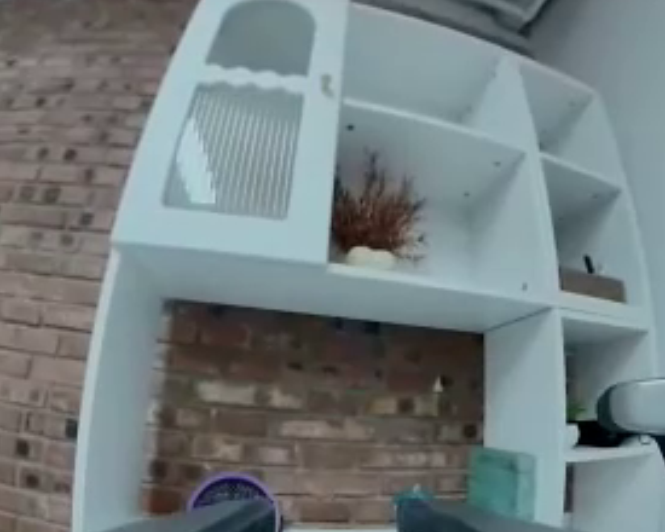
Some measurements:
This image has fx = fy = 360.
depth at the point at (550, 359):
55 cm
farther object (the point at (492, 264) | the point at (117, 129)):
The point at (117, 129)
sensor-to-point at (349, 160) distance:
76 cm
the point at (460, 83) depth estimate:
91 cm
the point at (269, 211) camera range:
52 cm
